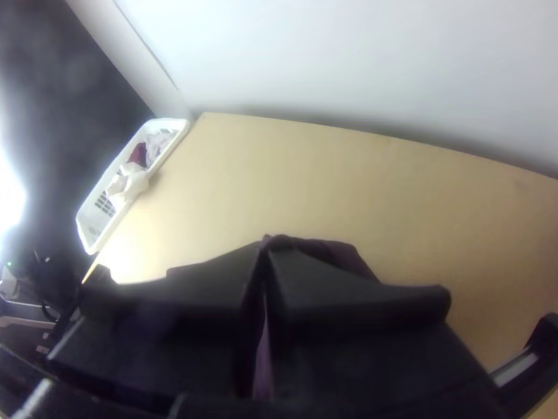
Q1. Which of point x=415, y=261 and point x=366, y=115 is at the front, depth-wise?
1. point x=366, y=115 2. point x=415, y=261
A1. 2. point x=415, y=261

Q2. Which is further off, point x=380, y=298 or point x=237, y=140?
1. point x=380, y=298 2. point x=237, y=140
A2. 2. point x=237, y=140

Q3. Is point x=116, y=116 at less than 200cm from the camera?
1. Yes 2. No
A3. 1. Yes

